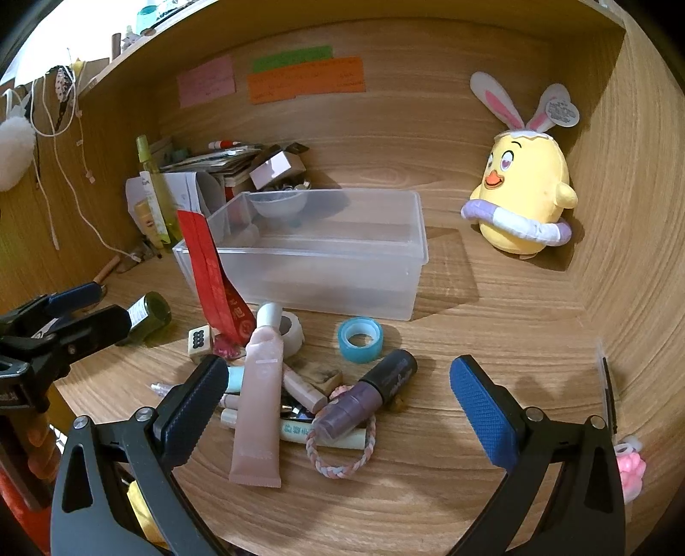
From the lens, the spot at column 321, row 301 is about 26 centimetres away.
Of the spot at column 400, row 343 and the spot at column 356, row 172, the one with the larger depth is the spot at column 356, row 172.
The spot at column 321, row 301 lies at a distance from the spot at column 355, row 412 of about 12 centimetres.
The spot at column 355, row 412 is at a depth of 15 centimetres.
